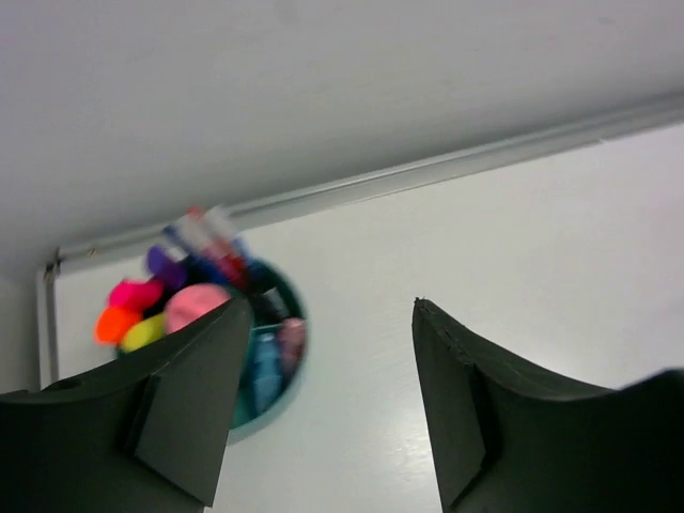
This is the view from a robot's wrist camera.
Does the stationery appear somewhere other than left of the photo's centre?
(A) no (B) yes
Answer:
(A)
After mirroring the image left-to-right, which would appear higher, the teal cup or the stationery?
(A) the teal cup (B) the stationery
Answer:
(B)
When adding a border on one side to centre the stationery, which side gets the border, left or right?
(A) right (B) left
Answer:
(B)
